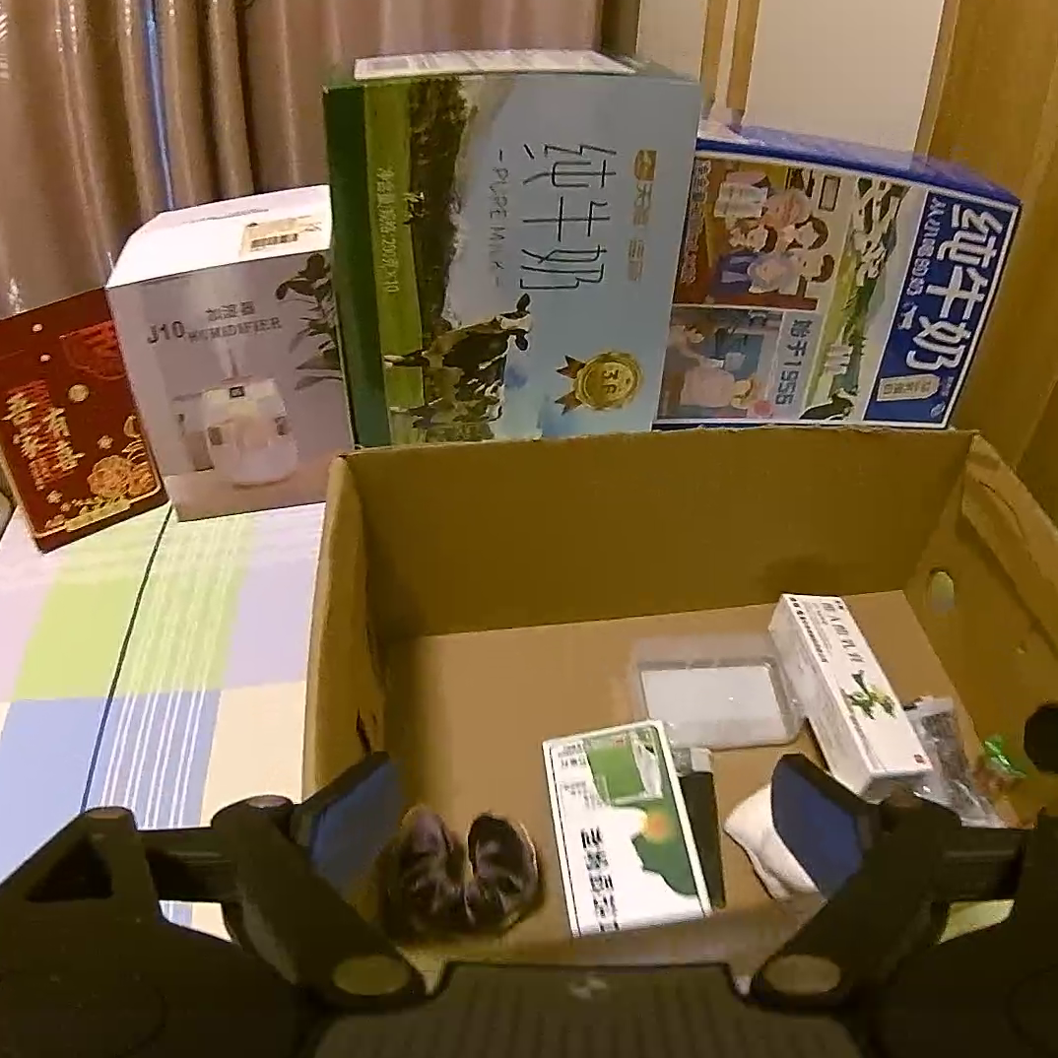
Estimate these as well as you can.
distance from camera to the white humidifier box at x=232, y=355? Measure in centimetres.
About 36.8 cm.
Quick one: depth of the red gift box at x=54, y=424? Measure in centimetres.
About 36.1 cm.
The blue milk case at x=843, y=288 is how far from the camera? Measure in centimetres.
About 47.0 cm.
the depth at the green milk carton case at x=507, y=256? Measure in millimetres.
About 375 mm.
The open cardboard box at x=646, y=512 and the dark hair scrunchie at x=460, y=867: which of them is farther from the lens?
The open cardboard box.
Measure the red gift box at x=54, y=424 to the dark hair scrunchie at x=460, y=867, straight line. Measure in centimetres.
About 36.2 cm.
